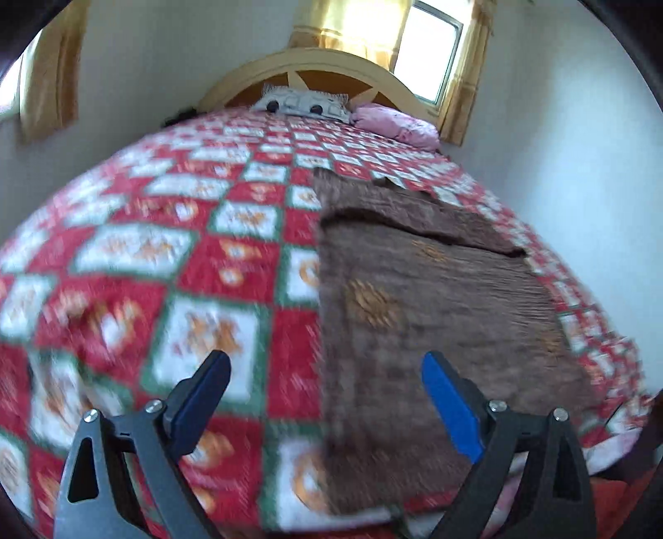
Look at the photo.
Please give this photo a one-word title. Bedroom
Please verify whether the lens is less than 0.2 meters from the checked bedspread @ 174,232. no
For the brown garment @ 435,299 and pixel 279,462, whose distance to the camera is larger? brown garment @ 435,299
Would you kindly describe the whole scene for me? A bed with a red, white and green patterned cover stands in a pale-walled room, with a curved wooden headboard and pillows at the far end. A brown piece of fabric is laid out on the bed, and yellowish curtains hang by the windows. Dark gripper fingers reach in from the bottom of the view.
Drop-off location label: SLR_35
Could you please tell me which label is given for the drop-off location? SLR_35
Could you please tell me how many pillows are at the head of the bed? There are two pillows at the head of the bed.
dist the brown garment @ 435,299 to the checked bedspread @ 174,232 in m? 0.302
